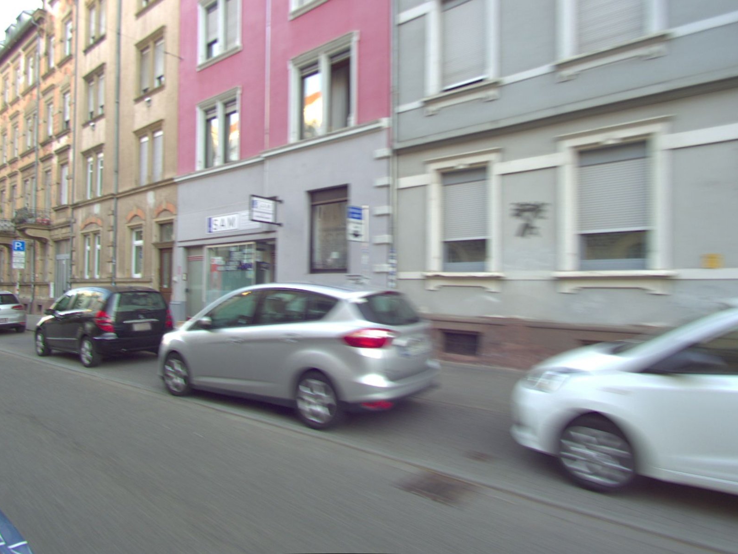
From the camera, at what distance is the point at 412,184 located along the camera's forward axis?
983cm

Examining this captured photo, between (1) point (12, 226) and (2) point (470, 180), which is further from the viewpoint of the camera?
(1) point (12, 226)

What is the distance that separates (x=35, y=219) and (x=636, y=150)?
27627 mm

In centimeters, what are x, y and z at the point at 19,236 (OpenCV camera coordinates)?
(-1798, -201, 2277)

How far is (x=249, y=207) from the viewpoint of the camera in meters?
13.1

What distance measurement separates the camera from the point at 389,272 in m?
10.0

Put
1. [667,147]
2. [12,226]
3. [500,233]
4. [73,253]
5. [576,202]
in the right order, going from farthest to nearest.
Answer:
[12,226] > [73,253] > [500,233] > [576,202] > [667,147]

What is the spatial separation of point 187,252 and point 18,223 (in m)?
13.5

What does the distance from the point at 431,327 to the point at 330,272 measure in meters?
6.04

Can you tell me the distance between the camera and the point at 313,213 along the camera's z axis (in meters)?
11.8

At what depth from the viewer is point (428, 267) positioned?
31.4ft

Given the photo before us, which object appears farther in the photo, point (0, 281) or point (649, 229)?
point (0, 281)

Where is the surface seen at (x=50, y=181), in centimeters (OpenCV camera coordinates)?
(-1691, -495, 2358)

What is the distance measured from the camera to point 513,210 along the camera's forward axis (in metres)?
8.58

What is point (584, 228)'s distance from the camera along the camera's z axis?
8037 mm

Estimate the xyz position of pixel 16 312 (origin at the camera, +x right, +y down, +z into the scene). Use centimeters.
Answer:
(-1202, 117, 1509)

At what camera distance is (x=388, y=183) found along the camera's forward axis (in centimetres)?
1010

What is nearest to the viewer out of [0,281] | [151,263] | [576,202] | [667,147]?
[667,147]

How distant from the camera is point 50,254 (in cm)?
2270

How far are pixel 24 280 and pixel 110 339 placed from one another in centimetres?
2255

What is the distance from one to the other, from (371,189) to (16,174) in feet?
87.2

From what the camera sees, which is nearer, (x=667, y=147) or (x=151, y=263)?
(x=667, y=147)

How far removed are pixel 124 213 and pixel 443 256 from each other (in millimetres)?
14127
